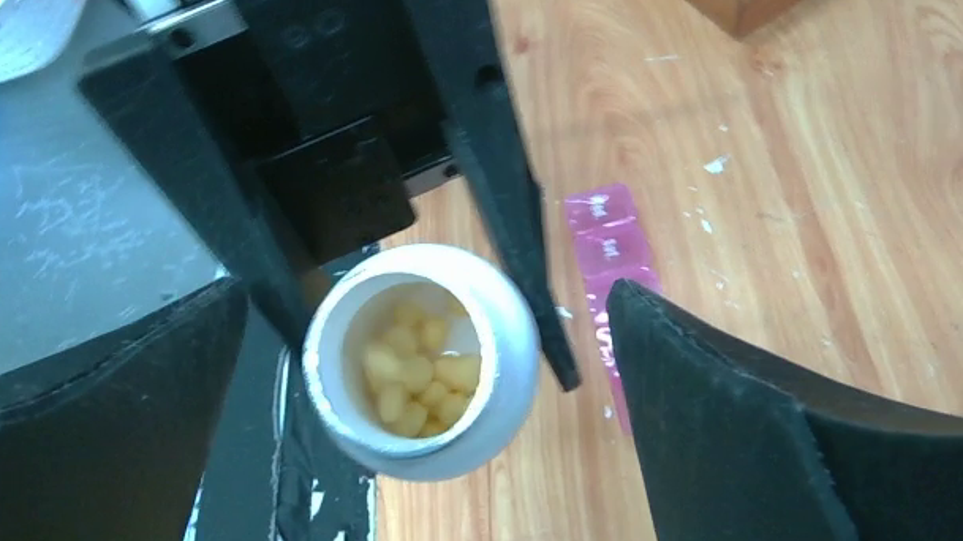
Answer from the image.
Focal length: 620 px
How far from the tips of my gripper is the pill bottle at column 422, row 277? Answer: 2 centimetres
